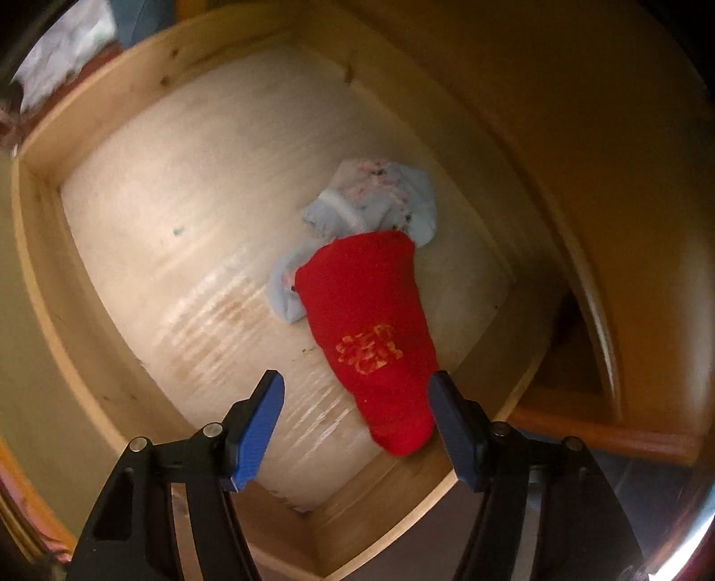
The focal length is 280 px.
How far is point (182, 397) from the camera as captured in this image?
151mm

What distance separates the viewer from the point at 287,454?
0.170m

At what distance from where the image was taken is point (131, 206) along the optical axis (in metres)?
0.145

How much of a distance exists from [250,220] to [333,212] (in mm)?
58

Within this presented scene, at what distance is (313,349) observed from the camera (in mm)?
182

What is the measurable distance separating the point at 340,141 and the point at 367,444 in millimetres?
240

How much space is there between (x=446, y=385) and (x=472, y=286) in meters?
0.158

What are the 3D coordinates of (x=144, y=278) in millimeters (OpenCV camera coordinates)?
(-145, -17, 148)

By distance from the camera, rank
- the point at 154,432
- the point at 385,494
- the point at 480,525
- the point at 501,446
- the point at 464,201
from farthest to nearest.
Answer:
the point at 464,201, the point at 385,494, the point at 154,432, the point at 501,446, the point at 480,525

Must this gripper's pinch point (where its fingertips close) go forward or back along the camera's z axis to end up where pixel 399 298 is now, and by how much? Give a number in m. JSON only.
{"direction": "forward", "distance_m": 0.033}

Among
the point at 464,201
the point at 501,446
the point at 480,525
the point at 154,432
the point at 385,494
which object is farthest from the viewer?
the point at 464,201

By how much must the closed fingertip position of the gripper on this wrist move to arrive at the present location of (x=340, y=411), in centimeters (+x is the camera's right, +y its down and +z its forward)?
(-1.2, 3.9, 5.5)

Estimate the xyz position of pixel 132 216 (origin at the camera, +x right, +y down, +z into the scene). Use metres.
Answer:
(-0.163, -0.064, 0.145)

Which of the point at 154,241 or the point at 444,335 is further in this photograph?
the point at 444,335

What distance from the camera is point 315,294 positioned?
0.521ft

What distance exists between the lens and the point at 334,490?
178mm

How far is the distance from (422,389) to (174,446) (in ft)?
0.458

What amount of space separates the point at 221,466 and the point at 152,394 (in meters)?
0.123

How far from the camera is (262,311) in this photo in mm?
174

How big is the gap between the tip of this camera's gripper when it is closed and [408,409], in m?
0.053

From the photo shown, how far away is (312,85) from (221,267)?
18.7cm

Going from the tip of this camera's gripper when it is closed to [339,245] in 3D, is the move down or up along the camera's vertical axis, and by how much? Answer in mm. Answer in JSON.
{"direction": "up", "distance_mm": 70}

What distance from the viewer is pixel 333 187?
19.0 centimetres

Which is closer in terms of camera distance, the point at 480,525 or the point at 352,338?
the point at 480,525

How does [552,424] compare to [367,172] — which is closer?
[552,424]

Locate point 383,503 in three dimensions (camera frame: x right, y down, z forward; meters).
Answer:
(0.019, 0.137, 0.153)

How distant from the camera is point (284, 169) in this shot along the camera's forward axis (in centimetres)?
18.3
